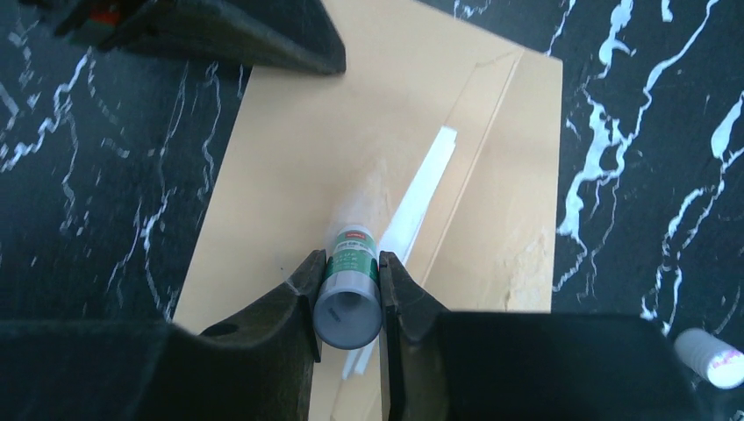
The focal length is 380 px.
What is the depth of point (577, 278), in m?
0.192
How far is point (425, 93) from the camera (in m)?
0.172
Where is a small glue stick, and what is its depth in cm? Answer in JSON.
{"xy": [706, 354], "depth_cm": 18.3}
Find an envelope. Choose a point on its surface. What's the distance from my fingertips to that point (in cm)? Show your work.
Where the fingertips would meet: pixel (352, 259), depth ≈ 14.9 cm
Envelope: pixel (334, 135), depth ≈ 17.5 cm
Ahead = object depth - fingertip depth = 17.5 - 14.9 = 2.6 cm
Right of the fingertips ≈ -1.0 cm
Down from the fingertips ≈ -5.4 cm
Straight-line distance = √(ahead² + right² + down²) = √(2.6² + (-1.0)² + (-5.4)²) = 6.1 cm
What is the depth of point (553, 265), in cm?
18.9
